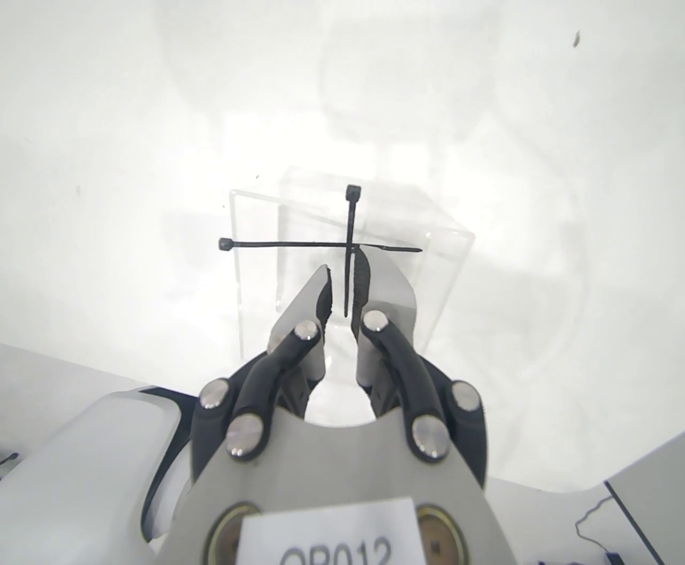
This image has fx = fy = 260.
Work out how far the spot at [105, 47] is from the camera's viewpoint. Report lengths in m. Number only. 0.112
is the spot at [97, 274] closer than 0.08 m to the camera no
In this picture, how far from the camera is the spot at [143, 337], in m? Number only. 0.200
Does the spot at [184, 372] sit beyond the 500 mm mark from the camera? no
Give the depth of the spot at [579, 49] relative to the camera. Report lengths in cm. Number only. 9.2
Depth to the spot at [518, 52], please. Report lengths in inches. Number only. 3.7
